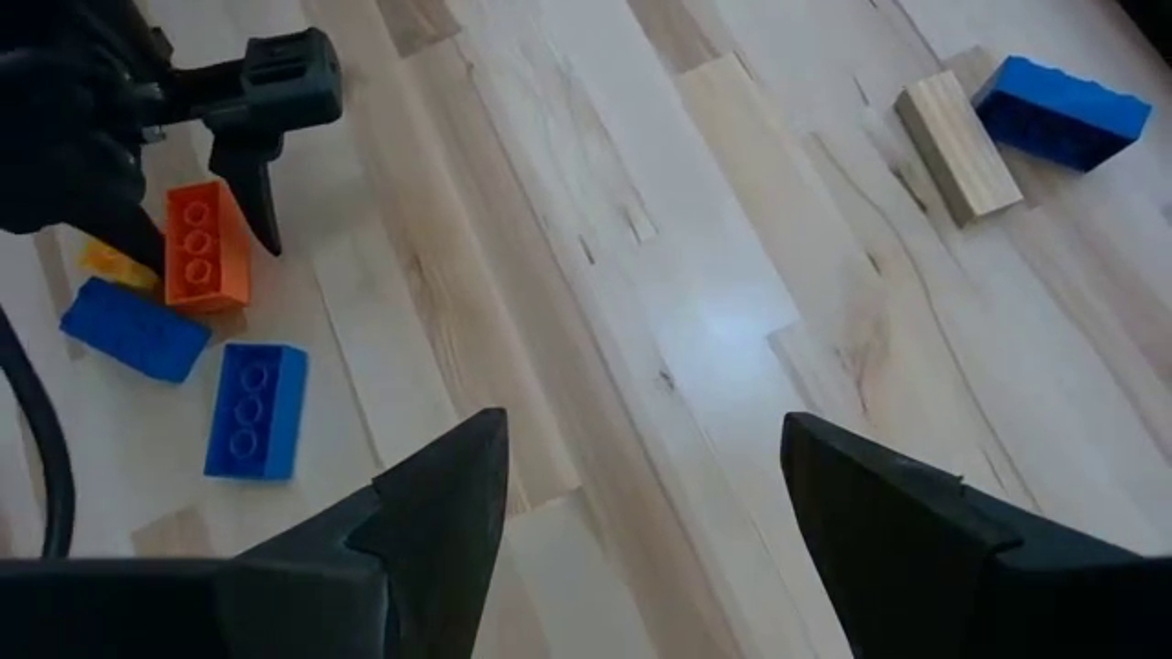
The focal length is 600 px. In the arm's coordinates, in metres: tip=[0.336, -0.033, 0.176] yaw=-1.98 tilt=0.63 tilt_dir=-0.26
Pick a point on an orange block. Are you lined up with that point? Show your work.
Orange block: at (206, 277)
Going straight down, the gripper lands at: (658, 472)
Error right in the image ≈ -0.225 m
Error up in the image ≈ 0.094 m
Image right, in the arm's axes = (cos(yaw), sin(yaw)) = (cos(-1.98), sin(-1.98)) = (-0.398, -0.917)
Image up, in the arm's axes = (-sin(yaw), cos(yaw)) = (0.917, -0.398)
Move = error right * image right + error up * image up = -0.225 * (-0.398, -0.917) + 0.094 * (0.917, -0.398) = (0.176, 0.169) m
Goal = tip + move = (0.336, -0.033) + (0.176, 0.169) = (0.512, 0.136) m
Distance to move = sqrt(0.176^2 + 0.169^2) = 0.244 m
Lined up (within 0.02 m)? 0.244 >= 0.02, so no
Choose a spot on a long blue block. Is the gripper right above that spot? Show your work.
Long blue block: at (1055, 116)
Going straight down, the gripper lands at: (658, 472)
Error right in the image ≈ 0.187 m
Error up in the image ≈ 0.157 m
Image right, in the arm's axes = (cos(yaw), sin(yaw)) = (cos(-1.98), sin(-1.98)) = (-0.398, -0.917)
Image up, in the arm's axes = (-sin(yaw), cos(yaw)) = (0.917, -0.398)
Move = error right * image right + error up * image up = 0.187 * (-0.398, -0.917) + 0.157 * (0.917, -0.398) = (0.070, -0.234) m
Goal = tip + move = (0.336, -0.033) + (0.070, -0.234) = (0.406, -0.267) m
Distance to move = sqrt(0.070^2 + (-0.234)^2) = 0.244 m
Lined up (within 0.02 m)? 0.244 >= 0.02, so no
